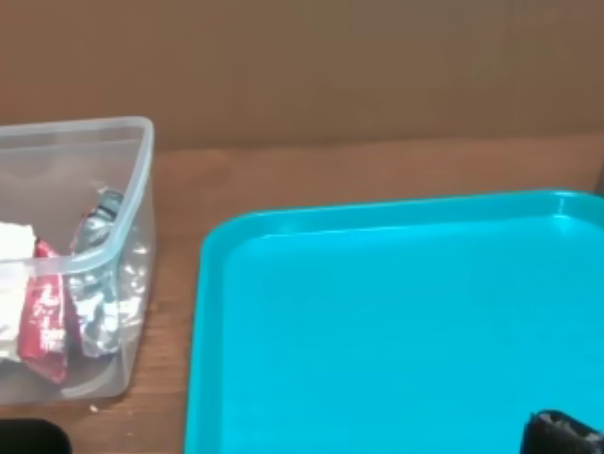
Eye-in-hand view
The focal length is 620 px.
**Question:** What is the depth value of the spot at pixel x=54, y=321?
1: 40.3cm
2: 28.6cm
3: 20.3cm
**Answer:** 2

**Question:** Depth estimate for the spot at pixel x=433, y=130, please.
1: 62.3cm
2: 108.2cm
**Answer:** 1

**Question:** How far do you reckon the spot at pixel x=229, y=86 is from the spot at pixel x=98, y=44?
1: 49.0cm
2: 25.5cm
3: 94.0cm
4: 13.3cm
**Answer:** 4

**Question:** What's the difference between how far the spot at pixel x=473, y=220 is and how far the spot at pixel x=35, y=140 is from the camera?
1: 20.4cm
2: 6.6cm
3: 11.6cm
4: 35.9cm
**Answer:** 2

